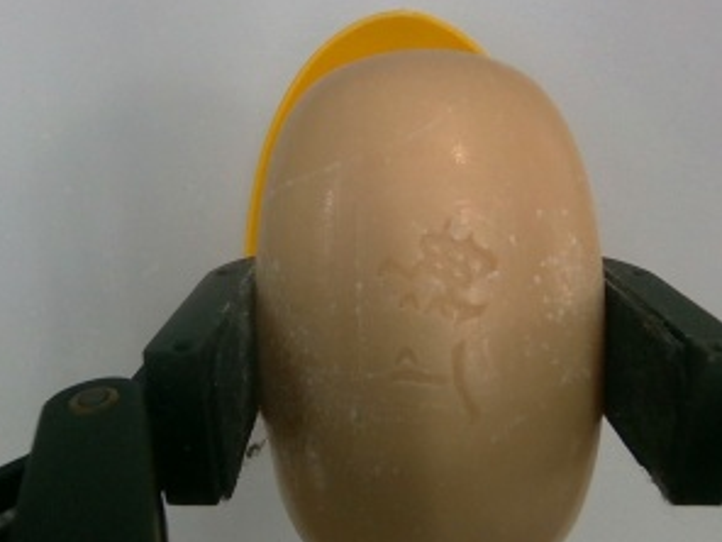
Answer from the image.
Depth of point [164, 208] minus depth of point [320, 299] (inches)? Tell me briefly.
From the camera, point [164, 208] is more distant than point [320, 299] by 4.2 in.
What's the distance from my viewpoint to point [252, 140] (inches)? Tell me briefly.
Point [252, 140] sits 7.2 in from the camera.
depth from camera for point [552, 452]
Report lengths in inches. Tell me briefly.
The estimated depth of point [552, 452] from the camera is 3.0 in.
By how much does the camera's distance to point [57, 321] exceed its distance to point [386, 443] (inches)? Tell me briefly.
Point [57, 321] is farther from the camera than point [386, 443] by 4.2 in.
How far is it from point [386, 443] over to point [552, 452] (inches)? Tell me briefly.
Point [386, 443] and point [552, 452] are 1.0 in apart.
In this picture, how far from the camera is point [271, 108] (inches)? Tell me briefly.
Point [271, 108] has a depth from the camera of 7.2 in.
